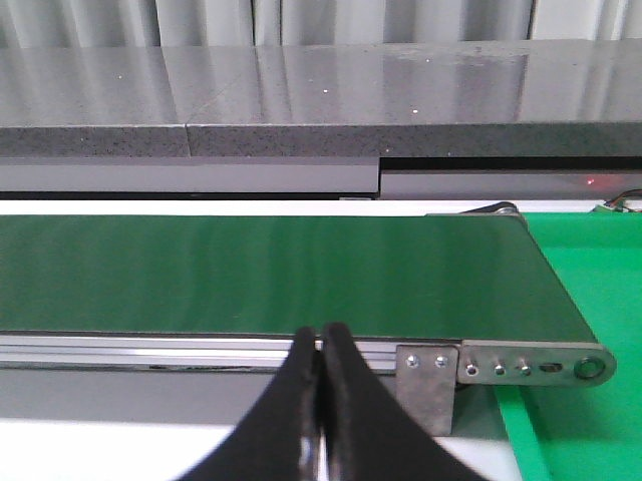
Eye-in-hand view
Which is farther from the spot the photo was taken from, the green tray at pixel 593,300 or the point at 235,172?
the point at 235,172

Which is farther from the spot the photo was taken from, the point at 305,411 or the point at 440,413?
the point at 440,413

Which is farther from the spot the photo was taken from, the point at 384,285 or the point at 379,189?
the point at 379,189

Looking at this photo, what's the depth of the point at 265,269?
34.3 cm

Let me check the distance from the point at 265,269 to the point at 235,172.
27.8 cm

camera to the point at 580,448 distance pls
29.0 cm

